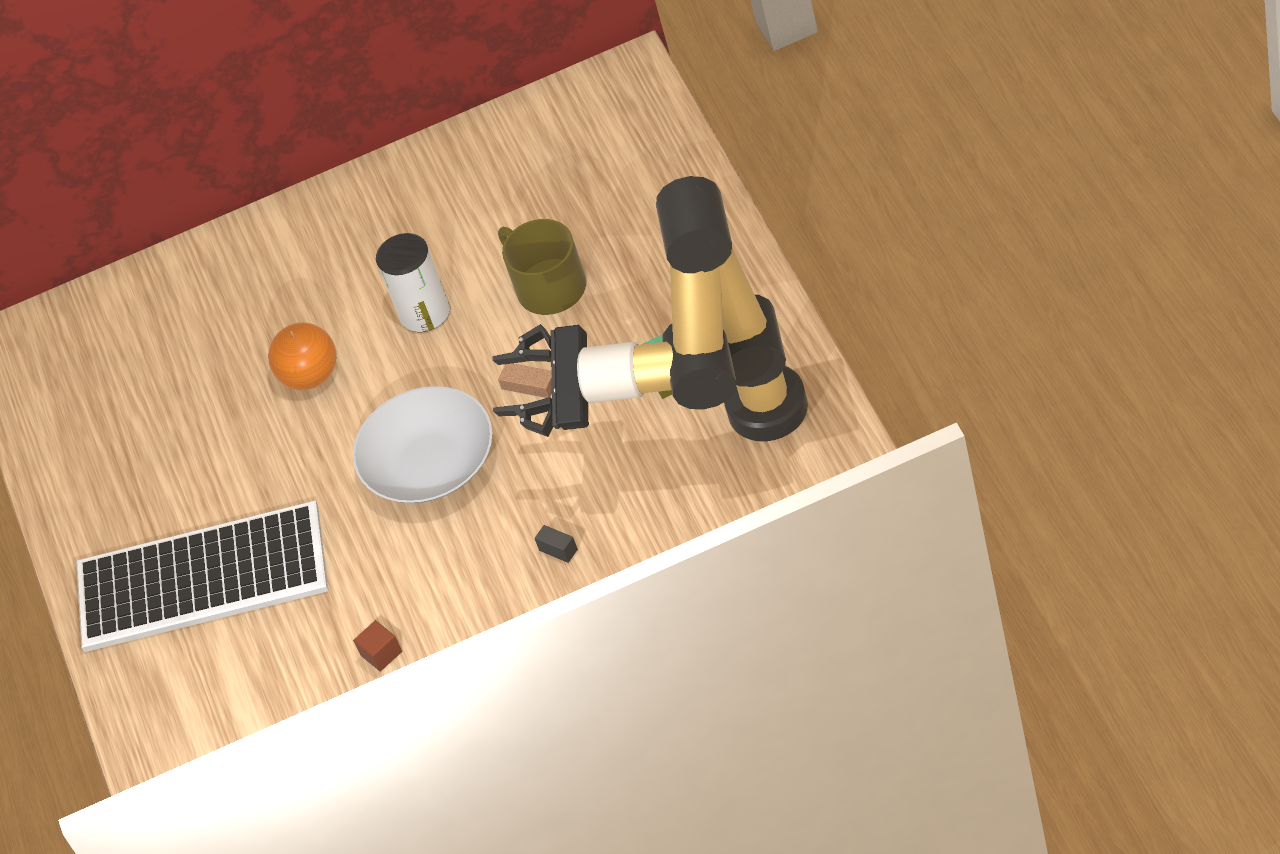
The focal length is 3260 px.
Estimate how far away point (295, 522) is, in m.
3.91
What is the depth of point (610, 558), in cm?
380.3
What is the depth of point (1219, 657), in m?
4.62
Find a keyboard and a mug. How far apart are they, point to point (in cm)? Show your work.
Keyboard: at (200, 576), depth ≈ 388.4 cm
Mug: at (543, 265), depth ≈ 408.8 cm
Offset across the image ≈ 55.4 cm
Depth offset = 408.8 - 388.4 = 20.4 cm
Straight-line distance = sqrt(offset across the image^2 + depth offset^2) = sqrt(55.4^2 + 20.4^2) = 59.0 cm
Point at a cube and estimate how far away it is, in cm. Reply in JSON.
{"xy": [377, 645], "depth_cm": 375.0}
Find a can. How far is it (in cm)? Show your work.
Position in the image: (413, 282)
Edges: (394, 236), (432, 329)
Apparent size = sqrt((432 - 394)^2 + (329 - 236)^2) = 100 px
True size ≈ 13.1 cm
Depth = focal length * true size / apparent size = 3260 * 13.1 / 100 = 427.1 cm
